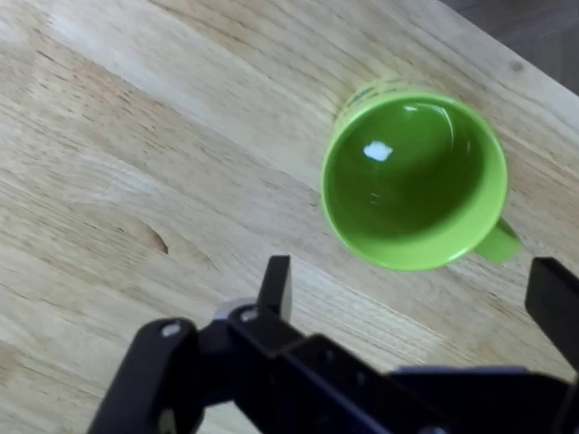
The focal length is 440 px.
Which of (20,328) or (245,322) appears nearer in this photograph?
(245,322)

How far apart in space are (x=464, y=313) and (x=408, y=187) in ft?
0.381

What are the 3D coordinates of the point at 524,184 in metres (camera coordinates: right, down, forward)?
(0.157, -0.022, 0.283)

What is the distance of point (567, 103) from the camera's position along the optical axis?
0.261m

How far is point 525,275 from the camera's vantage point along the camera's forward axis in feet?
1.009

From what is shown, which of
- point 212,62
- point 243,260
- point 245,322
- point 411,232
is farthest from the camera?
point 243,260

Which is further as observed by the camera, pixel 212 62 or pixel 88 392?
pixel 88 392

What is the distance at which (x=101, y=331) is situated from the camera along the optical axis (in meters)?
0.378

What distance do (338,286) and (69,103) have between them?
0.223 m

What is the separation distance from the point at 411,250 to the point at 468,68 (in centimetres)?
12.3

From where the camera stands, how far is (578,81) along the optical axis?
0.866 m

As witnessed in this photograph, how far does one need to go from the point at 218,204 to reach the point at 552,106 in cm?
22.8

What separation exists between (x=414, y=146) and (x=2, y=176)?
0.288 meters

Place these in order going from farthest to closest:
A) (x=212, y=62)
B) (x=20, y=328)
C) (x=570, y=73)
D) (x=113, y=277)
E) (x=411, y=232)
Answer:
(x=570, y=73)
(x=20, y=328)
(x=113, y=277)
(x=212, y=62)
(x=411, y=232)

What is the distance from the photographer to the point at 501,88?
26.3cm

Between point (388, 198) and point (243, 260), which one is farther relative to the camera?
point (243, 260)

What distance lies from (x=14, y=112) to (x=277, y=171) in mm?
179

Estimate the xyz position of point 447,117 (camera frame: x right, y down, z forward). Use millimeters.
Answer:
(95, -60, 259)

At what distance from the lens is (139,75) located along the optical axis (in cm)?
29.2

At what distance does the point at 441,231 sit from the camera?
0.755ft

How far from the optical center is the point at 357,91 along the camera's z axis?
27.6cm

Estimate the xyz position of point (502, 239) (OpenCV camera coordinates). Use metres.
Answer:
(0.110, 0.012, 0.220)

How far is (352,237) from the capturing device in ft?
0.715
